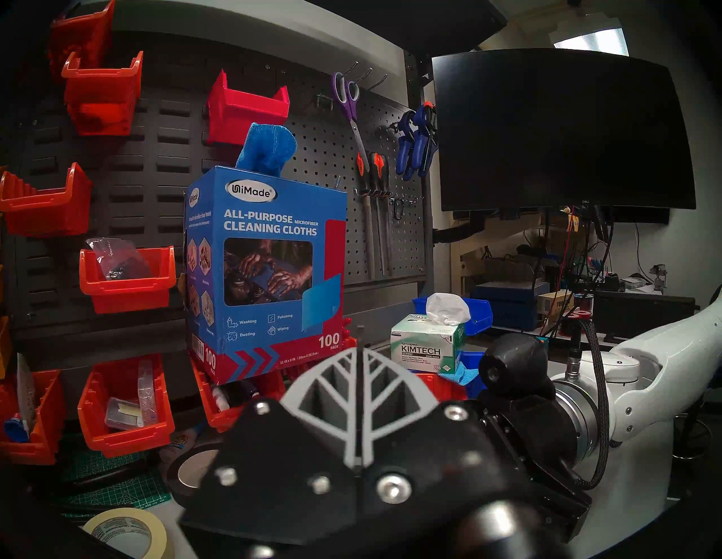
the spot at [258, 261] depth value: 30.5 cm.
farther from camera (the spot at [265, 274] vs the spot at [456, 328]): The spot at [456, 328].
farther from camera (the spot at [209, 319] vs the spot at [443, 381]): The spot at [443, 381].
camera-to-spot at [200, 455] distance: 34.8 cm.
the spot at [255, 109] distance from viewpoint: 36.8 cm.
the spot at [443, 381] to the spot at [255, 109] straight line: 52.9 cm.
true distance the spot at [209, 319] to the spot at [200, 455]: 21.9 cm.
